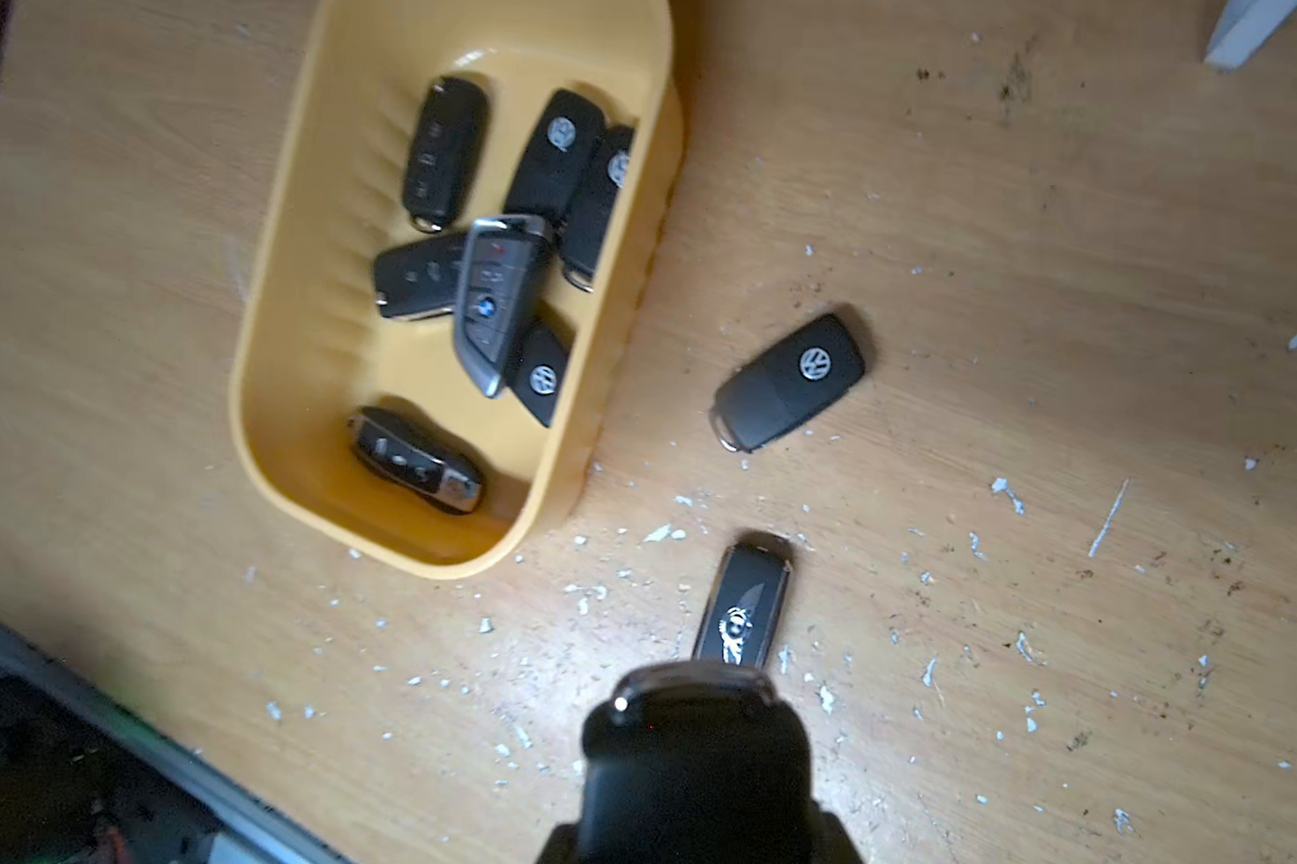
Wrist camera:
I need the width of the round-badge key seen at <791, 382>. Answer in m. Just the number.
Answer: 0.034
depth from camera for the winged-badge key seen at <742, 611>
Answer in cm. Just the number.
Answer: 25.9
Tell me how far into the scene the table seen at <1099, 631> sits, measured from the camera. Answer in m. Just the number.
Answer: 0.240
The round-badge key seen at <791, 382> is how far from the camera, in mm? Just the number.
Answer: 253
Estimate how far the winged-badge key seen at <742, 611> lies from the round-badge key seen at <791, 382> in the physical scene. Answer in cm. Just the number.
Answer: 9.5
